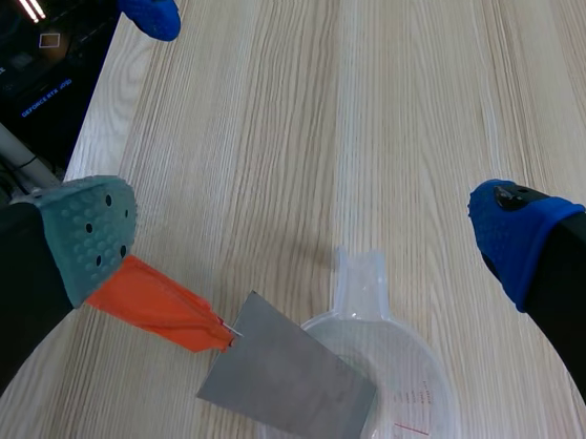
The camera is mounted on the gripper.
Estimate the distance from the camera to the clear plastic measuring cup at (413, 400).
22.8 centimetres
